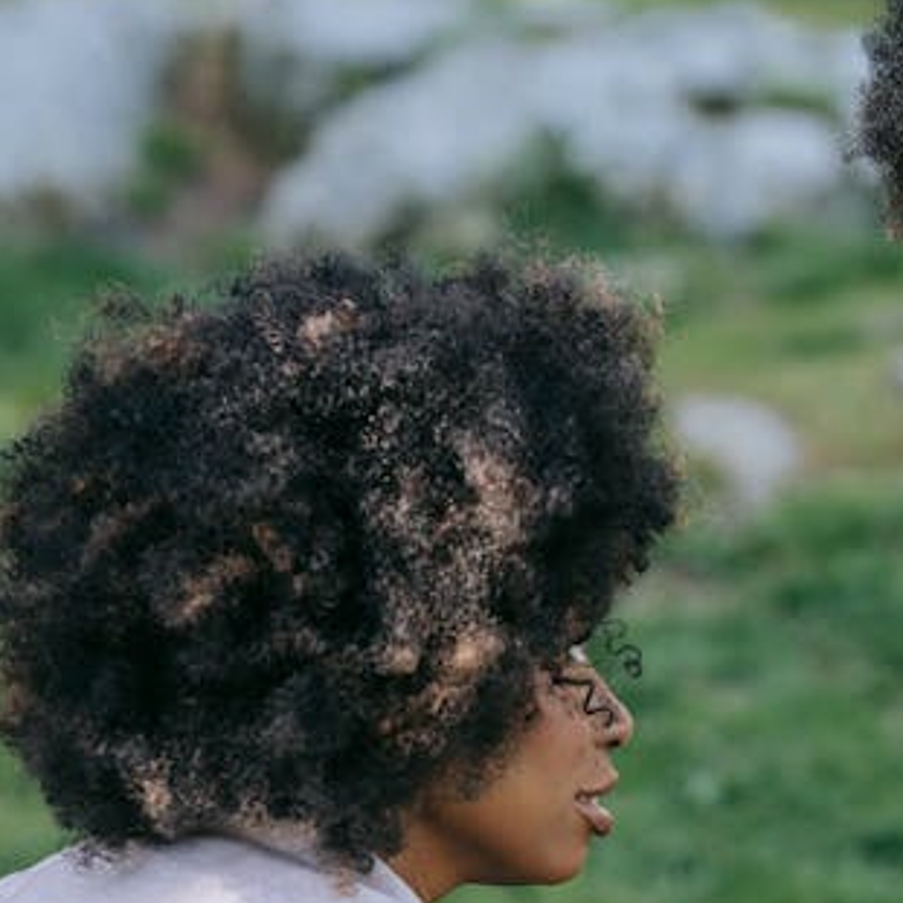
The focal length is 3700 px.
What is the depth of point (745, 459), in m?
6.32
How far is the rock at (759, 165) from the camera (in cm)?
724.6
